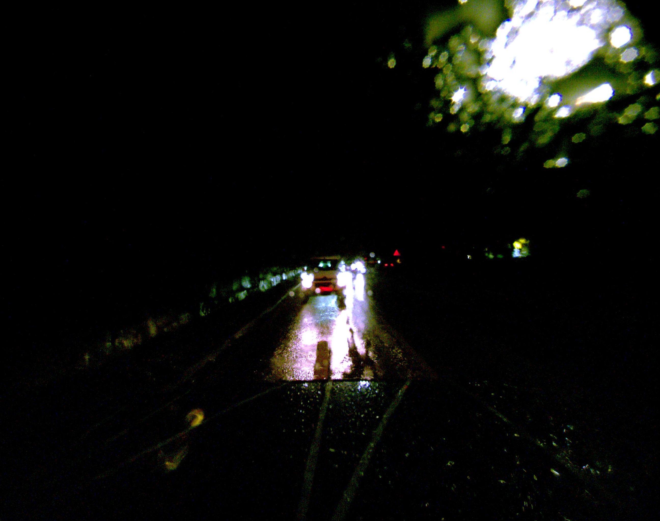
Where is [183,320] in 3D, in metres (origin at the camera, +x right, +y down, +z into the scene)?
(-3.06, 1.18, 4.79)

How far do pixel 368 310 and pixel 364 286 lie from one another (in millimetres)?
6660

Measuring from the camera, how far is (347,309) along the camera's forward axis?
311 inches

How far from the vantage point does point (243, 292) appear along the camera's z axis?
8.05m

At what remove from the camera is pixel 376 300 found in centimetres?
953

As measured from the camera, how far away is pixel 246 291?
8.59 metres

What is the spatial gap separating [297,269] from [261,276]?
12190mm

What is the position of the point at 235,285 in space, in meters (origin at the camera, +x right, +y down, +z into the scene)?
(-3.11, 0.72, 7.56)

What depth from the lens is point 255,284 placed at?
931 cm

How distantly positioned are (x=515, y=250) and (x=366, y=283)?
74.3 meters

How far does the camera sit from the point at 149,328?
386 cm

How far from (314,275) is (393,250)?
69.6 feet

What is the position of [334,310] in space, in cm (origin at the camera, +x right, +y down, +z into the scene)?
(12, 159, 770)

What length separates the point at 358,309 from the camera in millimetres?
7773

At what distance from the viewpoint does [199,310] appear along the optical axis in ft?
17.7

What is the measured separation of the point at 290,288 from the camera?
1298 centimetres

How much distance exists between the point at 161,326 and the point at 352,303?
6361 millimetres

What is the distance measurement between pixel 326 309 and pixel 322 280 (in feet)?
3.93
